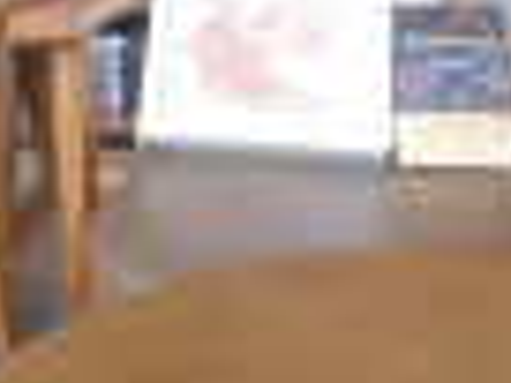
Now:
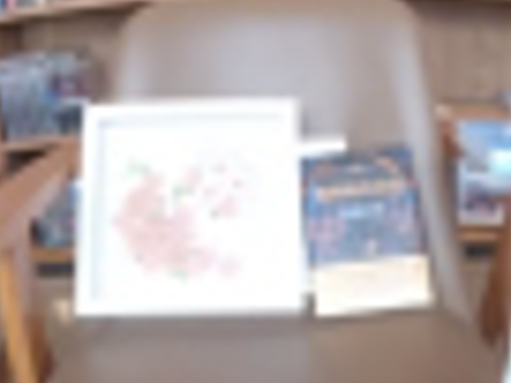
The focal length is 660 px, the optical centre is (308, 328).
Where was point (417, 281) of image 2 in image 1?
[506, 140]
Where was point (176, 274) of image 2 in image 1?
[250, 105]
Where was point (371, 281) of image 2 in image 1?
[459, 134]
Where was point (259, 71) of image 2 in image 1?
out of view
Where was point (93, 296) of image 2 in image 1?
[158, 117]
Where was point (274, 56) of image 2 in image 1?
out of view
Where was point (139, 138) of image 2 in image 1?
out of view
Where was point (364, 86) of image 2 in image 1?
out of view
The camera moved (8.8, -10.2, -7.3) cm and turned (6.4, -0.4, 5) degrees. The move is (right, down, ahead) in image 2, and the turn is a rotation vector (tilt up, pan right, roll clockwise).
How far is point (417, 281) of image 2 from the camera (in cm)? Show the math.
Match in image 1: (506, 140)
Lens distortion: too large to triangulate
Depth by eye ≈ 84.7 cm
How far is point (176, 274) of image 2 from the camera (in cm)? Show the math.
Match in image 1: (250, 105)
Lens distortion: too large to triangulate
Depth by eye ≈ 84.2 cm
